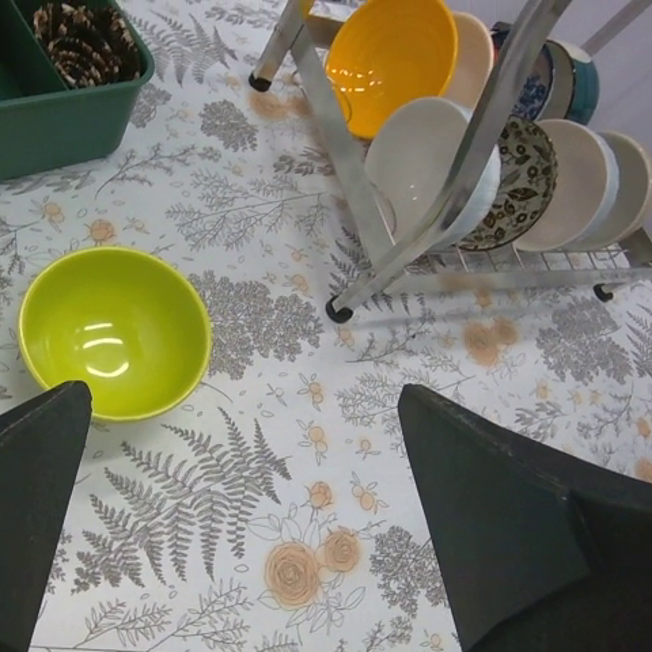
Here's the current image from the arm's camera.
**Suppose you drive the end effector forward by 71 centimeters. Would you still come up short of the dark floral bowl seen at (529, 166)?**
No.

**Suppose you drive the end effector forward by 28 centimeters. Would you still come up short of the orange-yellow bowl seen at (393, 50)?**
Yes.

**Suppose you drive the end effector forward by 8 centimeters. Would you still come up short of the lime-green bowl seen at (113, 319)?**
Yes.

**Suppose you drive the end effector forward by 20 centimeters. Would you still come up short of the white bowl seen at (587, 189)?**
Yes.

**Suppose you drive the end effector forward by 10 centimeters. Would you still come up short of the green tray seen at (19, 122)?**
Yes.

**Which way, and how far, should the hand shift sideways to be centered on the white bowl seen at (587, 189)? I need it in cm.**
28.8 centimeters to the right or so.

